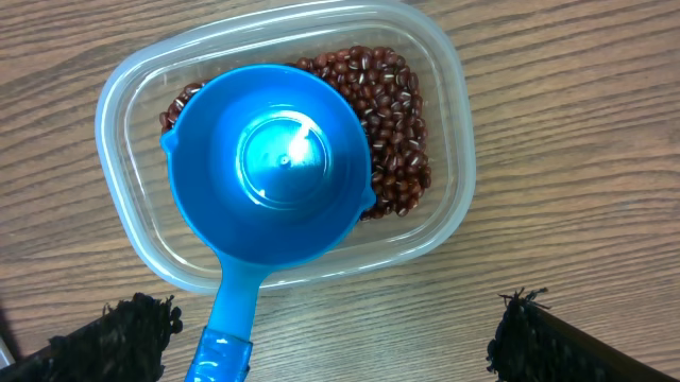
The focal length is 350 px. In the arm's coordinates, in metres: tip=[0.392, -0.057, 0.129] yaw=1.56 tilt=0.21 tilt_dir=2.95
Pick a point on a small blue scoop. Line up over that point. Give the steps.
Small blue scoop: at (266, 146)
Spot straight below the gripper: (332, 240)
Error right in the picture ≈ -0.034 m
Error up in the picture ≈ 0.036 m
Picture right, in the arm's axes = (cos(yaw), sin(yaw)) = (cos(1.56), sin(1.56)) = (0.011, 1.000)
Picture up, in the arm's axes = (-sin(yaw), cos(yaw)) = (-1.000, 0.011)
Move = error right × picture right + error up × picture up = -0.034 × (0.011, 1.000) + 0.036 × (-1.000, 0.011) = (-0.036, -0.034) m
Goal = tip + move = (0.392, -0.057) + (-0.036, -0.034) = (0.356, -0.091) m
Distance to move = √((-0.036)² + (-0.034)²) = 0.050 m
Lined up to begin with (within 0.02 m)? 0.050 ≥ 0.02, so no
